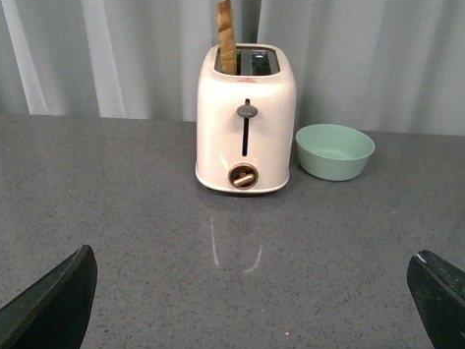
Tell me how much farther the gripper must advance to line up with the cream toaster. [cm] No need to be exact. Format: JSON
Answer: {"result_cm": 36}
